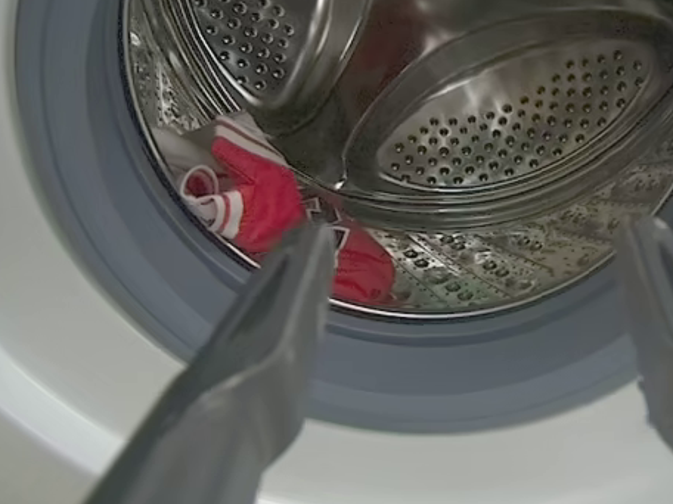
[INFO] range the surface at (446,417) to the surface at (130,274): 179 millimetres.
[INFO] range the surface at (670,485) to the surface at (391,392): 168 millimetres.
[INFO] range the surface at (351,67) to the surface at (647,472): 463 millimetres.
